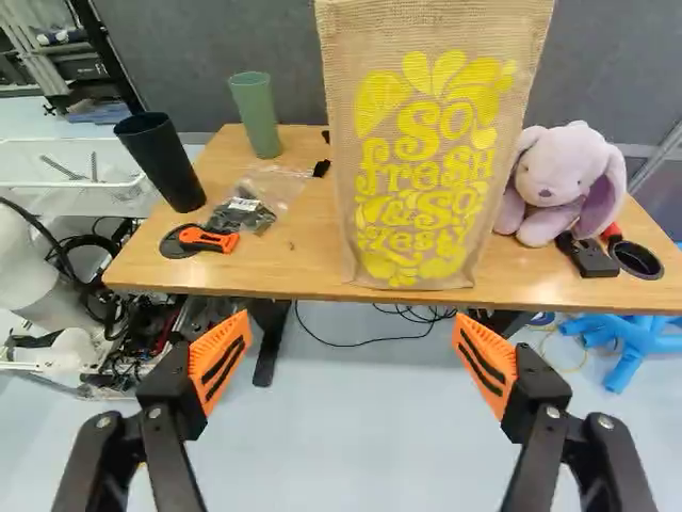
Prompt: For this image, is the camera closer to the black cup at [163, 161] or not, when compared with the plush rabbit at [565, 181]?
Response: No.

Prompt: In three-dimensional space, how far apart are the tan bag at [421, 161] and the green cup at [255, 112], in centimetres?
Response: 46.6

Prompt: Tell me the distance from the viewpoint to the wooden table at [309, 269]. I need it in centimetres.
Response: 42.5

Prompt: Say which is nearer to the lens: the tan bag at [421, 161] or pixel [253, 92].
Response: tan bag at [421, 161]

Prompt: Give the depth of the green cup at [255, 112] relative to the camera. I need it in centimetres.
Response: 55.4

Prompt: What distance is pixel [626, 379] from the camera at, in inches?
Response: 35.1

